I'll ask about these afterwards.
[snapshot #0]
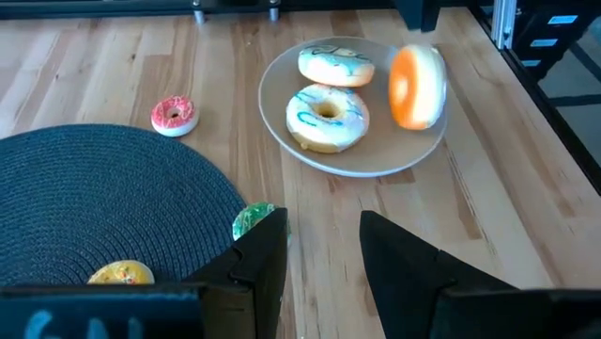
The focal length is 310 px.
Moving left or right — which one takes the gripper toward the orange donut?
Right.
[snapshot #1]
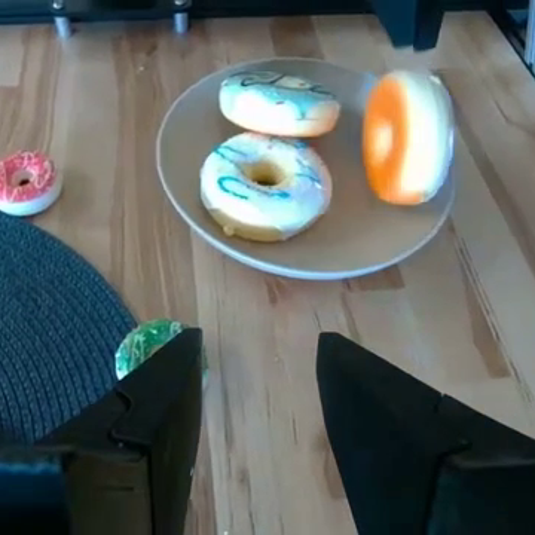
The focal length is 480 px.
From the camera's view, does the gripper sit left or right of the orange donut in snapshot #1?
Left.
